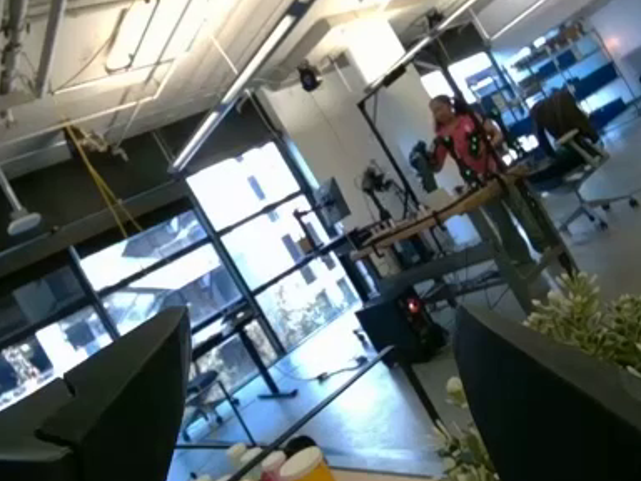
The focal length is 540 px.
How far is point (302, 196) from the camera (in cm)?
434.6
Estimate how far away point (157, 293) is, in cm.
388.5
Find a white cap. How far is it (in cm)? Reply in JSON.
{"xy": [307, 460], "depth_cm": 53.2}
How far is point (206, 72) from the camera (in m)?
3.880
